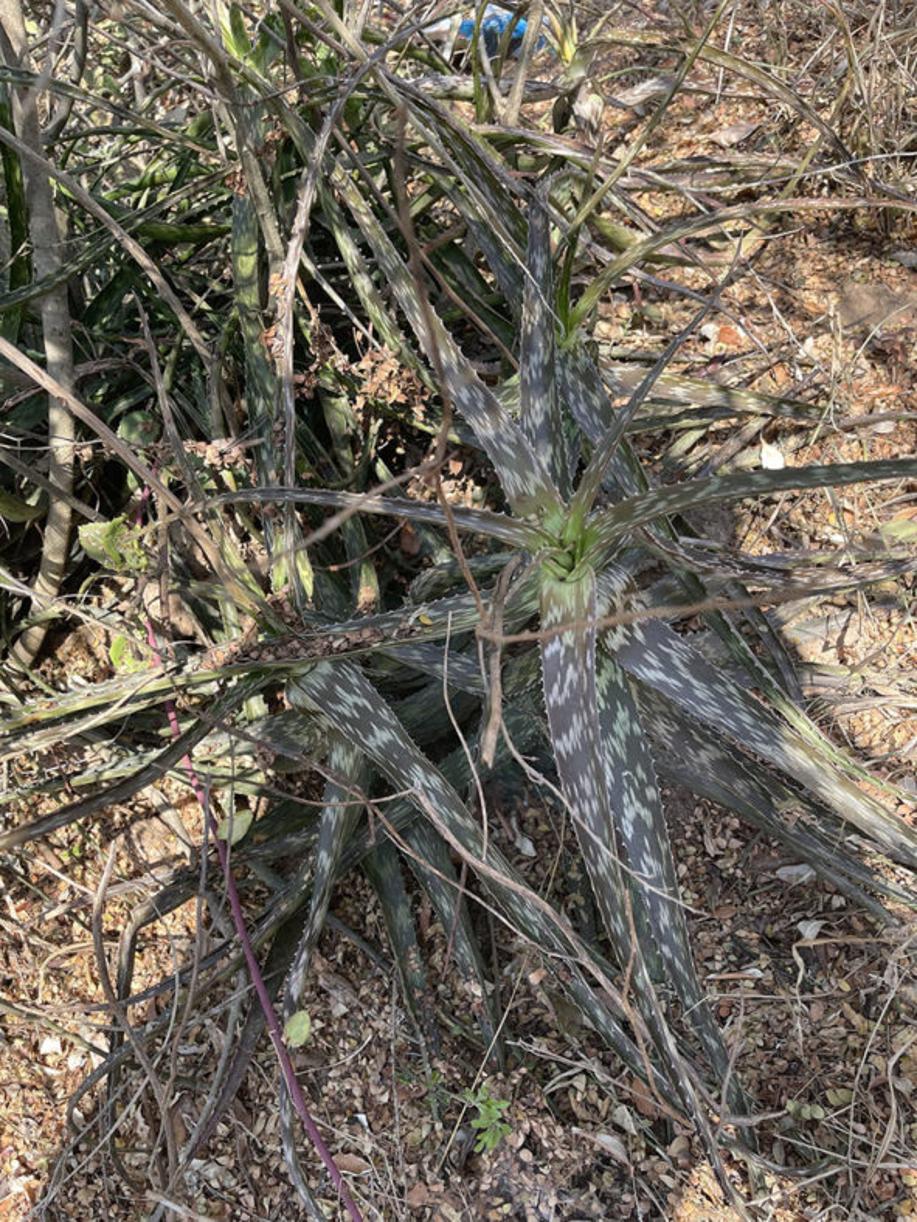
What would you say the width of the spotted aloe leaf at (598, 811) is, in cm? 4.8
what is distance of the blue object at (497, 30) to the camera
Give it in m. 1.715
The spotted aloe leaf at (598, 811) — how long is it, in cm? 40.8
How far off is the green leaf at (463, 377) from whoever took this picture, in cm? 107.3
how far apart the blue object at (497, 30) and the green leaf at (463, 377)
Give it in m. 0.820
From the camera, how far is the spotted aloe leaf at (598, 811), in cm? 96.4
